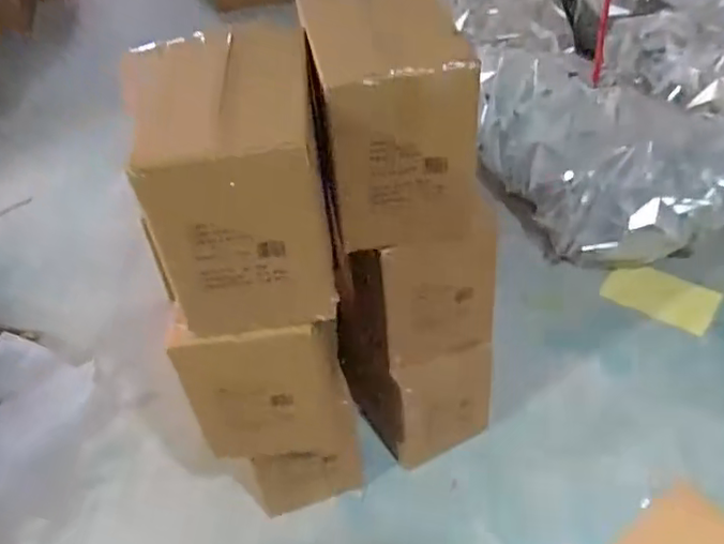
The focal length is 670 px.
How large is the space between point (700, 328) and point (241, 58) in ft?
4.694

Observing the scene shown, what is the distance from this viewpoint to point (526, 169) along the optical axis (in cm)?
196.3

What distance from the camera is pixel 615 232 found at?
1.748m

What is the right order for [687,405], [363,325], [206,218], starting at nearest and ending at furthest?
1. [206,218]
2. [363,325]
3. [687,405]

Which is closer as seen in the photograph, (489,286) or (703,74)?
(489,286)

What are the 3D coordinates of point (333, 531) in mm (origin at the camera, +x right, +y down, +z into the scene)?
(-59, 542, 1393)

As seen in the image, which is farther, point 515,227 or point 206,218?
point 515,227

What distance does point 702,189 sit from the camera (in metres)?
1.760

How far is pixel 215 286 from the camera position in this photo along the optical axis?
0.959m

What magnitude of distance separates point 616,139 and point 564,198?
0.236 meters

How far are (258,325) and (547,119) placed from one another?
4.212 feet

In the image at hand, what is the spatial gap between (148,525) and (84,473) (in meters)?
0.211

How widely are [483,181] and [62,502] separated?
1482mm

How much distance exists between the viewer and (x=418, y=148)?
39.27 inches

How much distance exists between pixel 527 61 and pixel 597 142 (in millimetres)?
369

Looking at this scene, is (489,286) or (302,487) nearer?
(489,286)

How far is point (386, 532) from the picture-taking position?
1.394 meters

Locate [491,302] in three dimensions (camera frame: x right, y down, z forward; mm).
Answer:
(243, 58, 1259)

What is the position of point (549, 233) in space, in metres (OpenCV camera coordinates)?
(0.536, -0.108, 1.904)

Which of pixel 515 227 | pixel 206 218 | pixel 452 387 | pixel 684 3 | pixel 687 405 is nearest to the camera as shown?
pixel 206 218

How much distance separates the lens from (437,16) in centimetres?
102.8

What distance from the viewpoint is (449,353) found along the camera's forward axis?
1.308 m

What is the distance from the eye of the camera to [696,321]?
5.837 ft
